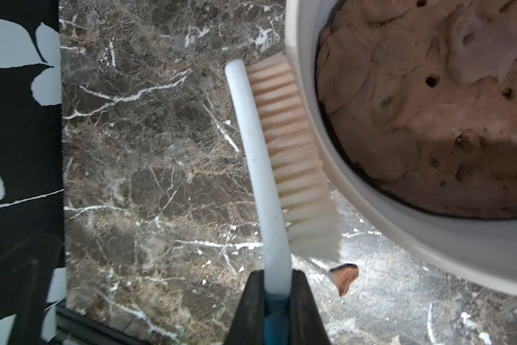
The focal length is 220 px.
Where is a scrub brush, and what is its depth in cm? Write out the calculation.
Pixel: (298, 215)
Endpoints: (255, 202), (329, 191)
Span in pixels = √((329 - 255)² + (202 - 191)²) = 75 px
True span ≈ 2.9 cm
Depth = focal length × true span / span in pixels = 220 × 2.9 / 75 = 8.5 cm
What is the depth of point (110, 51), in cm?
37.0
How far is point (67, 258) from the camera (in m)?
0.433
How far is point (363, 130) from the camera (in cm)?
15.5
